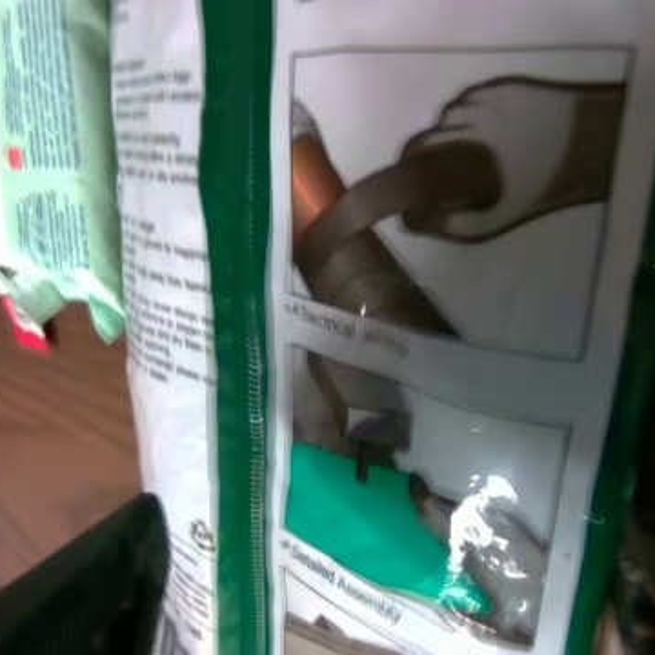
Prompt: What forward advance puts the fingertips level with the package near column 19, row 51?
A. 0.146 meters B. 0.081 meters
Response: B

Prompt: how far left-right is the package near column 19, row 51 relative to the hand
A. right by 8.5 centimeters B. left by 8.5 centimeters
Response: B

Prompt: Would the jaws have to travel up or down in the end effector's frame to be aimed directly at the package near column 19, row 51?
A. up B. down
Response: A

